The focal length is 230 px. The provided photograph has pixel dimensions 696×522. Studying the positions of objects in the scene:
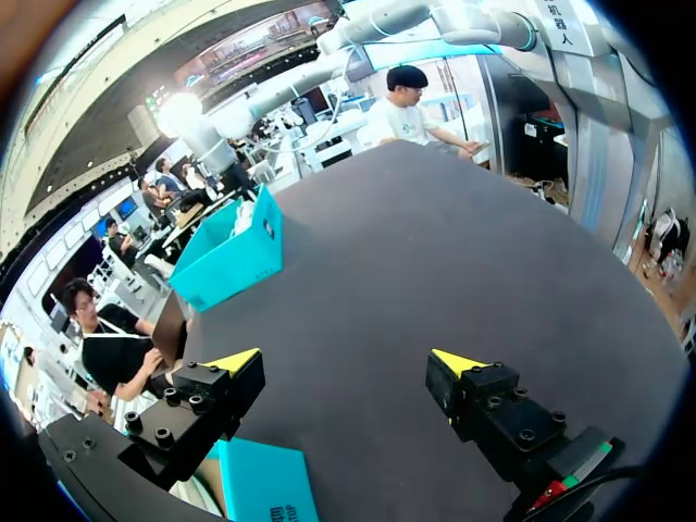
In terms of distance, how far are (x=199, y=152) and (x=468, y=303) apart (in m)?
0.744

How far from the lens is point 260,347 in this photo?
39.9 centimetres

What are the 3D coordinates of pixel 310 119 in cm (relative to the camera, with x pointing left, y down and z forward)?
(56.4, -232.7, 307.7)

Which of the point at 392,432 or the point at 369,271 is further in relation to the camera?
the point at 369,271

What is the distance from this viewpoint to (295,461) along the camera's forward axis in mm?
206

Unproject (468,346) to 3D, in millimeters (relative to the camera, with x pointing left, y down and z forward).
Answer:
(-164, 107, 265)

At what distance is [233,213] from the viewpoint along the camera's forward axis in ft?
2.560

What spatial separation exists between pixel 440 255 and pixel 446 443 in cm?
31.4

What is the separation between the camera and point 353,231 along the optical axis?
1.830ft

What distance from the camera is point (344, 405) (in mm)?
272

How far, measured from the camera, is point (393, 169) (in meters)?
0.755

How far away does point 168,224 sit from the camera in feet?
7.948

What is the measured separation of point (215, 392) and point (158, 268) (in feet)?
7.973

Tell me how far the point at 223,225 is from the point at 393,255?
0.680 m

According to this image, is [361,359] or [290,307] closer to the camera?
[361,359]

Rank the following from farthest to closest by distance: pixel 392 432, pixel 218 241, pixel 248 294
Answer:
pixel 218 241 → pixel 248 294 → pixel 392 432

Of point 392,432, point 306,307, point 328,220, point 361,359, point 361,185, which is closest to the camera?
point 392,432

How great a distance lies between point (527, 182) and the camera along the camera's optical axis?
1505 mm

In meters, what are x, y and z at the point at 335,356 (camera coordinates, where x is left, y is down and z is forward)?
(0.016, 0.138, 0.335)

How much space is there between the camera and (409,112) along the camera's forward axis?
1.202 m

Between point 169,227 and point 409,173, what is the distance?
3.026 metres

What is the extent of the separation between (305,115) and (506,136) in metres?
2.919

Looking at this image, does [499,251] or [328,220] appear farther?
[328,220]
